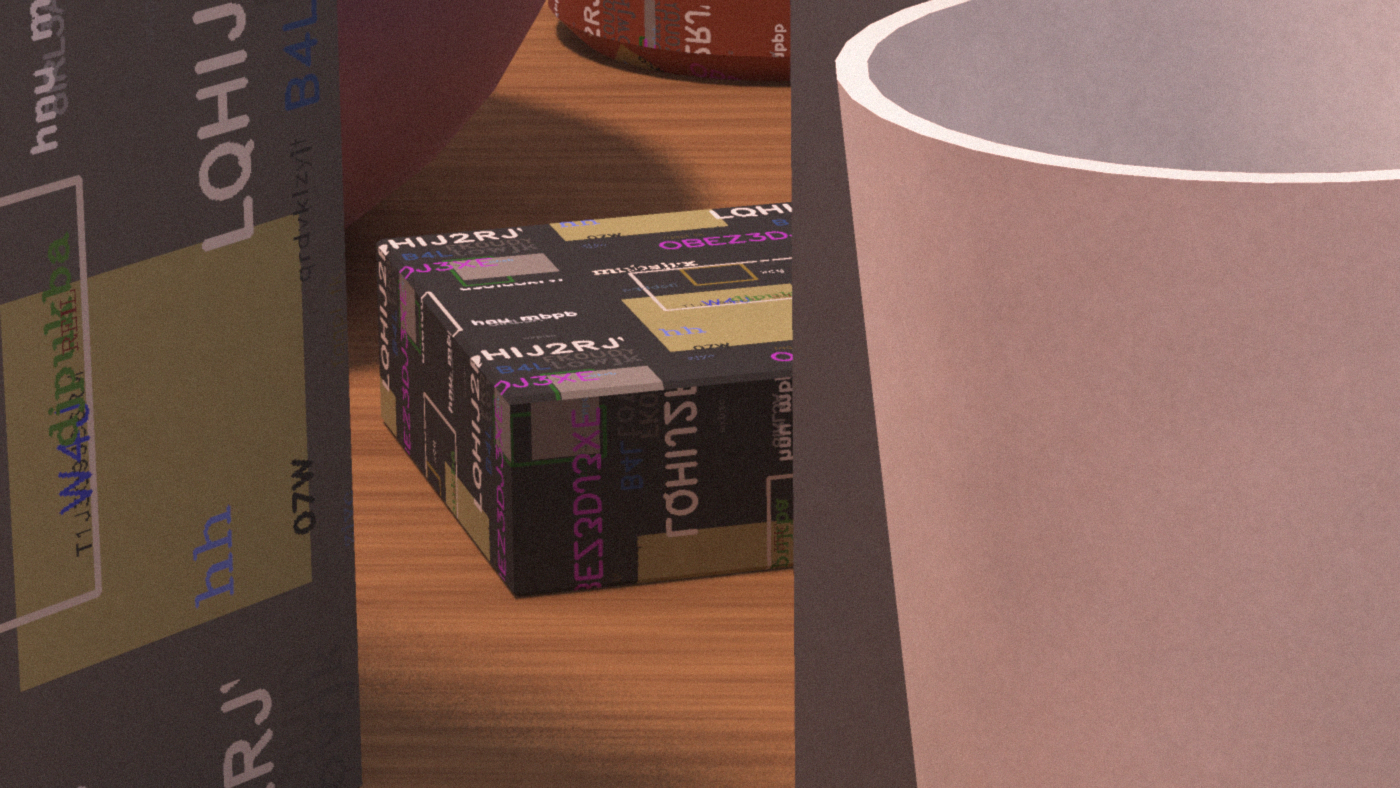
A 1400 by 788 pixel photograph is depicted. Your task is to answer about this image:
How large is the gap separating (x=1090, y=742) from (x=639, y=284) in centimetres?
25.2

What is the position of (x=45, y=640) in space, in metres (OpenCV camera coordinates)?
(-0.072, 0.027, 0.607)

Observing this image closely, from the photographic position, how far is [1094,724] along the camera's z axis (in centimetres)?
50.9

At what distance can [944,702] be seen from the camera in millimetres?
524

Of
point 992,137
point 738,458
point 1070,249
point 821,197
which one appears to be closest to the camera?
point 1070,249

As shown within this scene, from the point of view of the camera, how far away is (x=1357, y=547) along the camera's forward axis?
19.57 inches

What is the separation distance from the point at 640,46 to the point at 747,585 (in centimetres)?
26.0

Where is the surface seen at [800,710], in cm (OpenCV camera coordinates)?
(1.1, 3.5, 61.1)

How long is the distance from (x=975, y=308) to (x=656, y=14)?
464 millimetres

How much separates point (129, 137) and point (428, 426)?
0.520 feet

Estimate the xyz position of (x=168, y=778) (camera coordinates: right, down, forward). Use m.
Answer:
(-0.061, 0.044, 0.626)

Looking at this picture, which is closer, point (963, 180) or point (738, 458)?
point (963, 180)

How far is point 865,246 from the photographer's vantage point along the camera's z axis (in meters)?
0.517

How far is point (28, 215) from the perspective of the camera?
592 millimetres

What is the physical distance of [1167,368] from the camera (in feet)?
1.612

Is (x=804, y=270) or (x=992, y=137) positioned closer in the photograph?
(x=992, y=137)

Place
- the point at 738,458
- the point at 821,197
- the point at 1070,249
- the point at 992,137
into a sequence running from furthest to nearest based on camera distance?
1. the point at 738,458
2. the point at 821,197
3. the point at 992,137
4. the point at 1070,249

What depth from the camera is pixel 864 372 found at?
1.954ft

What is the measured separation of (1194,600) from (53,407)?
15.4 centimetres

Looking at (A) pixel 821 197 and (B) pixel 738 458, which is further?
(B) pixel 738 458

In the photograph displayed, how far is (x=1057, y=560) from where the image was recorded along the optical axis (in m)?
0.504

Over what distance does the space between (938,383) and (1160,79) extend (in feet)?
0.208

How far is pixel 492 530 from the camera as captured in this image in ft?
2.371
